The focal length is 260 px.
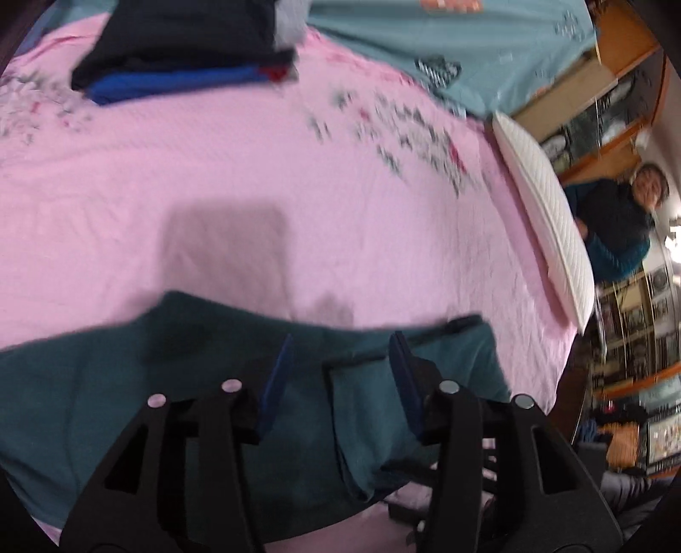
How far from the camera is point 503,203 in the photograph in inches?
23.49

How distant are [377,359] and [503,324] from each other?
263 mm

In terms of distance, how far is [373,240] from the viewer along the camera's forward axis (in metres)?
0.245

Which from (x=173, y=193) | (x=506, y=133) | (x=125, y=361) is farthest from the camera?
(x=506, y=133)

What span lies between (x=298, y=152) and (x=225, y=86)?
4.82 inches

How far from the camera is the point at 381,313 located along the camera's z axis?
0.219 metres

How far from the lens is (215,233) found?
168 mm

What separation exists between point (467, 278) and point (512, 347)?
0.147 meters

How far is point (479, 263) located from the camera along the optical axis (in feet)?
1.152

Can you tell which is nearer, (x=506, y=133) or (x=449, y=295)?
(x=449, y=295)

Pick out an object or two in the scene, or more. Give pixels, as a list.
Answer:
- teal pants [127, 404]

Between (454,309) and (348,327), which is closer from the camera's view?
(348,327)

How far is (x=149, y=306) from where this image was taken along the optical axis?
129 millimetres

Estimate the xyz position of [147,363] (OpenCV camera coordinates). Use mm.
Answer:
(-110, 54, 114)

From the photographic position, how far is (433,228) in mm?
312

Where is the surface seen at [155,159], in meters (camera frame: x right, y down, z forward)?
(-0.147, -0.090, 0.157)

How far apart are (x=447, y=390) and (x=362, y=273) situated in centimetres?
15.9

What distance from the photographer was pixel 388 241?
0.257 metres
